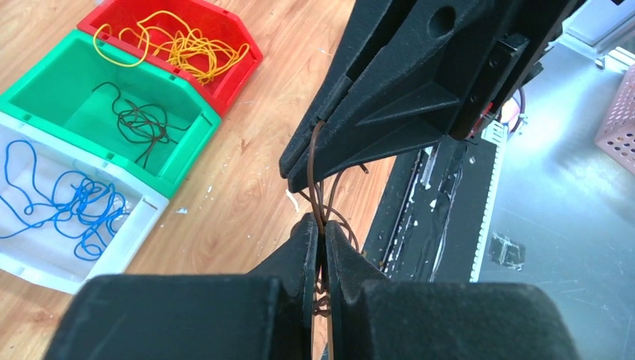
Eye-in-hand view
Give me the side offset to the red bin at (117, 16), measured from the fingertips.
261mm left
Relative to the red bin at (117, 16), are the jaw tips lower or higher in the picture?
lower
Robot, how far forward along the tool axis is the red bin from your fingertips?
327mm
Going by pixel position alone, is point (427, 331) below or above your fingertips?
below
